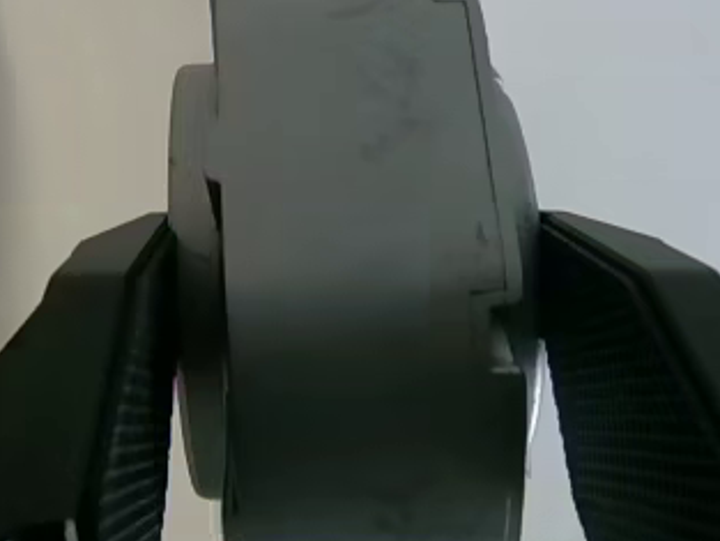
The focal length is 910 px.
I need the actual distance from the puck seen at <350, 307> to the spot at pixel <615, 307>, not the on-screen one. -> 2.3 centimetres
Measure the straight-line distance from the spot at pixel <389, 397> to the spot at pixel <677, 258>. -> 2.9 centimetres
Is it more than 20 centimetres from the camera to the spot at pixel <113, 346>? (Y/N) -> N
Range to the puck seen at <350, 307>? -> 8.5 centimetres
Estimate the distance that separates the spot at pixel <585, 279> and the spot at pixel <113, 346>. -> 4.3 centimetres
What depth does the camera see the spot at pixel <468, 240> at? -> 8.7 centimetres
The spot at pixel <665, 410> is how far from the spot at pixel <468, 240>? -> 2.4 centimetres
